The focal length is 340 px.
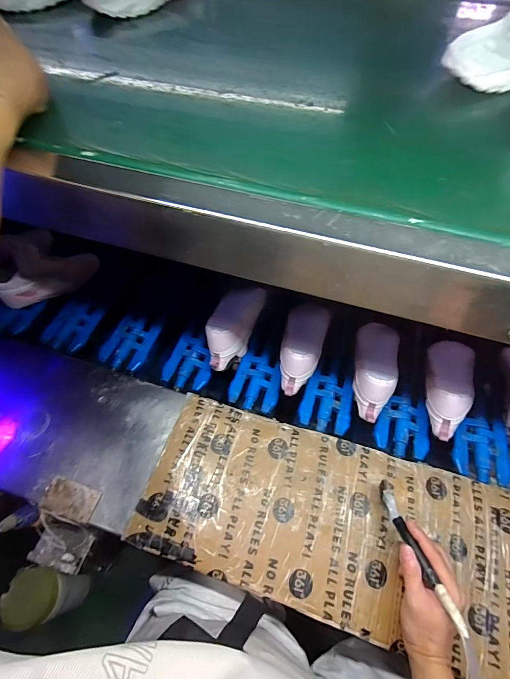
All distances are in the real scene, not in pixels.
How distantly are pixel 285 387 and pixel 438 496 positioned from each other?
28.9 cm

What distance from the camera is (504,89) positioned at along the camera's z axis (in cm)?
42.1

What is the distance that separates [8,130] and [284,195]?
268 mm

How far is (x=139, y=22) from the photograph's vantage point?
22.04 inches

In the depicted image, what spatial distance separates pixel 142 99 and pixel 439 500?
2.271 ft

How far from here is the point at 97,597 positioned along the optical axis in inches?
24.35

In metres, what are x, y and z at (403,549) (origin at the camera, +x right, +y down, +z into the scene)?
(0.193, 0.272, 0.446)

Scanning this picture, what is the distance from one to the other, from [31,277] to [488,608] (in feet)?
3.149

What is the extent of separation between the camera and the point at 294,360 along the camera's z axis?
23.07 inches

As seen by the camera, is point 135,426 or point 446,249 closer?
point 446,249

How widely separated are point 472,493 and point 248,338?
45.8cm

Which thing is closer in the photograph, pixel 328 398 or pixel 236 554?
pixel 236 554

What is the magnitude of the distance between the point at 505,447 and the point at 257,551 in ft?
1.524

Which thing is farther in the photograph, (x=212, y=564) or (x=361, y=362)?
(x=361, y=362)

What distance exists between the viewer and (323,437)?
581 mm

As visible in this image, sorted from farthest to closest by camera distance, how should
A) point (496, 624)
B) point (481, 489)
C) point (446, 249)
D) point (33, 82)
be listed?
point (481, 489), point (496, 624), point (33, 82), point (446, 249)

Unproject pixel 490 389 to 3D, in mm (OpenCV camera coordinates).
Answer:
(465, 99, 680)

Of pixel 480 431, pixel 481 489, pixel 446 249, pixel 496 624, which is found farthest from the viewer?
pixel 480 431

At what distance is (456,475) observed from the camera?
1.808ft

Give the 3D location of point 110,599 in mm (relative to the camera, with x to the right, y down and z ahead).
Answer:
(-265, 477, 632)

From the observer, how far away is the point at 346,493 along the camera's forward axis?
533mm

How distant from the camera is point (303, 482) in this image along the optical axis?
54.1cm

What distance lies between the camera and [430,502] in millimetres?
529
